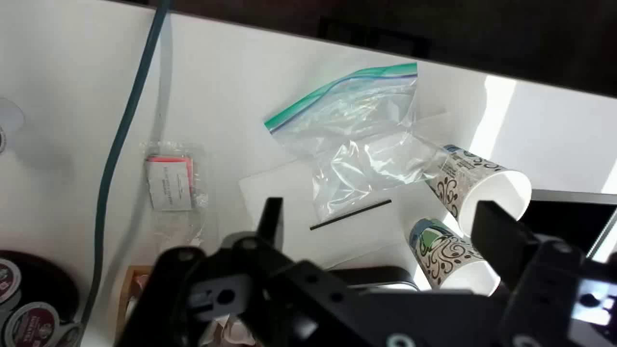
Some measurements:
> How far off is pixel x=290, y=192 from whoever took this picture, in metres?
0.450 metres from the camera.
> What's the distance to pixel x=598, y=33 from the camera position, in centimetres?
136.5 centimetres from the camera.
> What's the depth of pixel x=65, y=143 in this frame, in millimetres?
Its depth is about 365 millimetres.
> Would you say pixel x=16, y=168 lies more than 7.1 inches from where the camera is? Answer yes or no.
Yes
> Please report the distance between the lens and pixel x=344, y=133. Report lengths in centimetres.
Maybe 43.0 centimetres.
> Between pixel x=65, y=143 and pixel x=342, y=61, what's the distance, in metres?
I get 0.302 metres.
